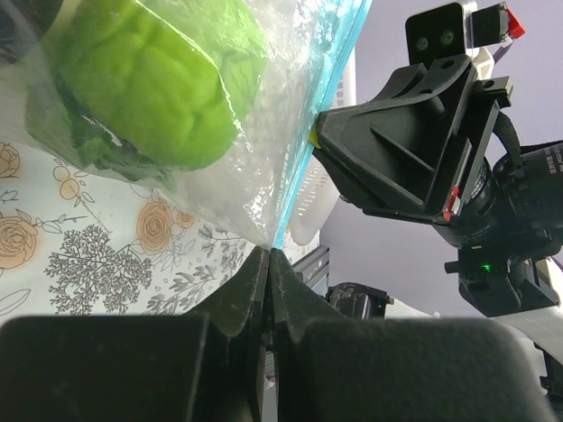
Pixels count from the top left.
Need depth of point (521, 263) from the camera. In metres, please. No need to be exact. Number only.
0.28
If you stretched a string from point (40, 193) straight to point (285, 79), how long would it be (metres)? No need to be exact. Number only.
0.15
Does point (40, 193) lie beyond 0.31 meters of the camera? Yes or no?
no
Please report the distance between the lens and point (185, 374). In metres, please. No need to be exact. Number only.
0.03
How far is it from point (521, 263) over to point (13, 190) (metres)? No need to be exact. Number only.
0.35
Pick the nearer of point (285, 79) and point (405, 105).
point (285, 79)
